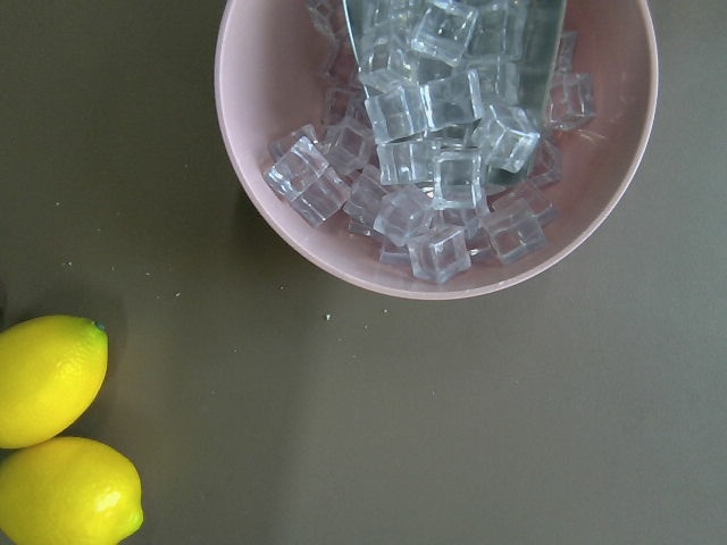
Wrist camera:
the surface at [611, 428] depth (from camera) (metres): 0.338
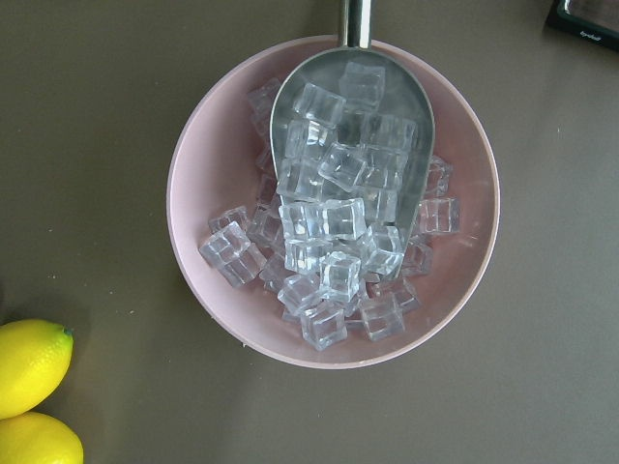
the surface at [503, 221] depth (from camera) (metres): 0.354
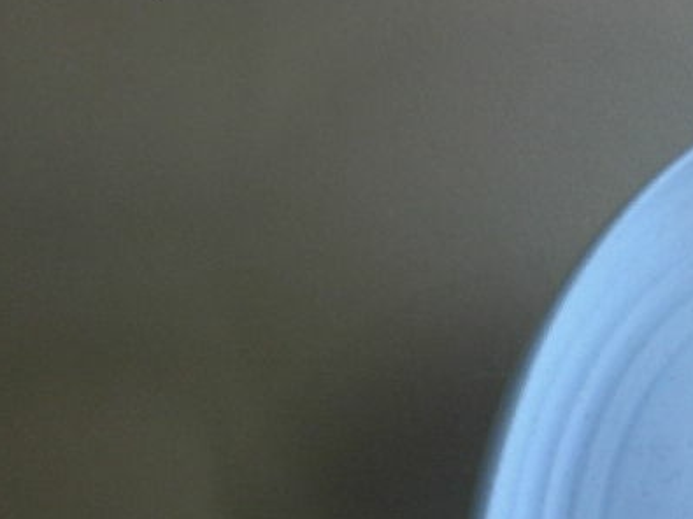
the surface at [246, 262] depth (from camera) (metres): 0.235
